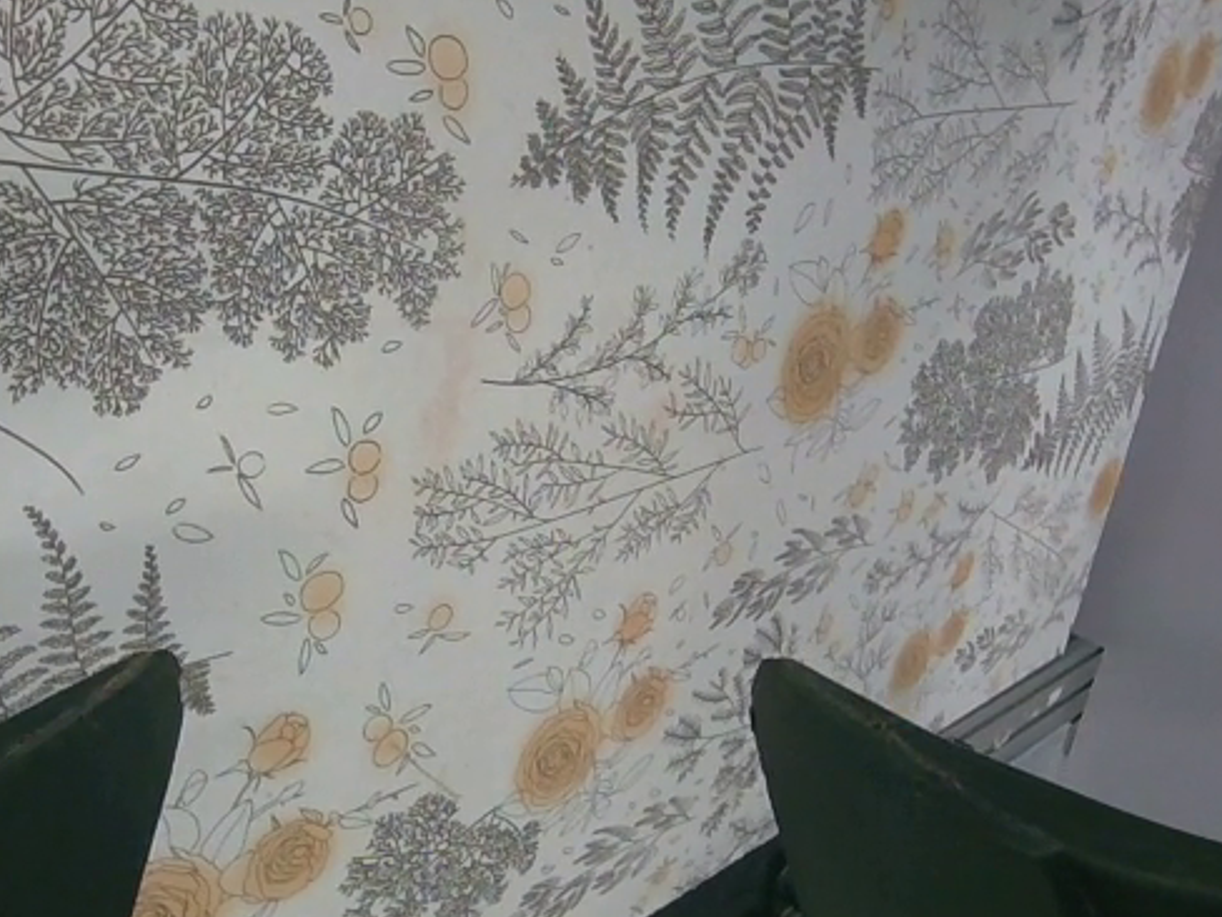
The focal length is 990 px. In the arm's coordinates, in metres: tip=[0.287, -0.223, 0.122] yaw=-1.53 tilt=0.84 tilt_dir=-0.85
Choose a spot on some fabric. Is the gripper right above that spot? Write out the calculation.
Fabric: pixel (474, 347)
Going straight down, the gripper lands at: (173, 505)
Offset right in the picture ≈ 0.086 m
Offset up in the picture ≈ 0.027 m
Picture right, in the arm's axes = (cos(yaw), sin(yaw)) = (cos(-1.53), sin(-1.53)) = (0.041, -0.999)
Picture up, in the arm's axes = (-sin(yaw), cos(yaw)) = (0.999, 0.041)
Move = offset right * picture right + offset up * picture up = 0.086 * (0.041, -0.999) + 0.027 * (0.999, 0.041) = (0.030, -0.085) m
New position = tip + move = (0.287, -0.223) + (0.030, -0.085) = (0.317, -0.308) m
Distance to move = sqrt(0.030^2 + (-0.085)^2) = 0.090 m
Lined up (within 0.02 m)? 0.090 >= 0.02, so no
